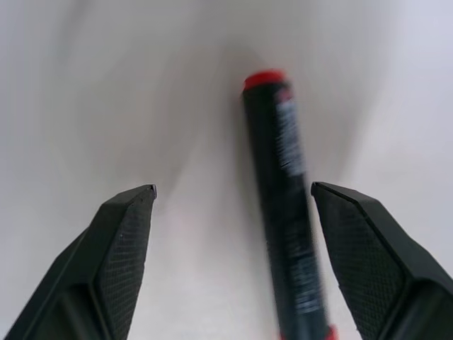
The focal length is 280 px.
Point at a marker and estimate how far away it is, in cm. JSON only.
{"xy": [270, 105], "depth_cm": 10.1}
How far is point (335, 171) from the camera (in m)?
0.112
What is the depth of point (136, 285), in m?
0.079
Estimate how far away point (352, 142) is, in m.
0.113
